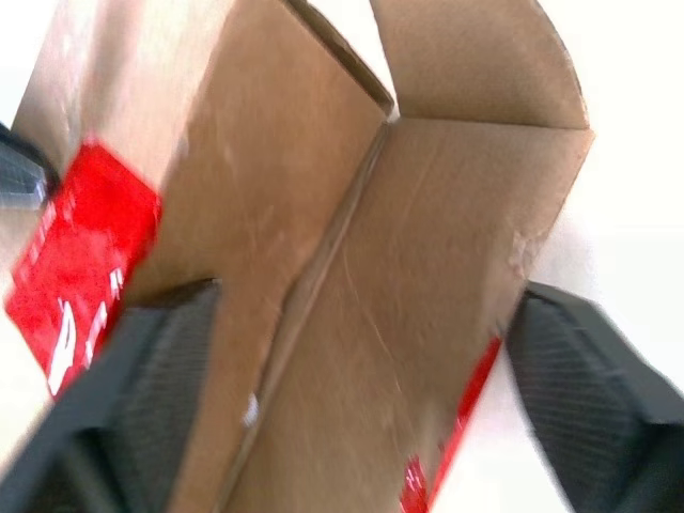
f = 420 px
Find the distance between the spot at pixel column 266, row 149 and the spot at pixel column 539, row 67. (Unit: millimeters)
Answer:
60 mm
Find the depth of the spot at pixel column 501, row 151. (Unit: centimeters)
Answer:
9.0 cm
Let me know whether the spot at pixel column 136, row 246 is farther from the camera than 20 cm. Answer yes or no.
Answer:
no
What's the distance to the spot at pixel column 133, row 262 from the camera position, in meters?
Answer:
0.087 m
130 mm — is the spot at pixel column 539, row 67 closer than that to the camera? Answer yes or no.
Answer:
yes
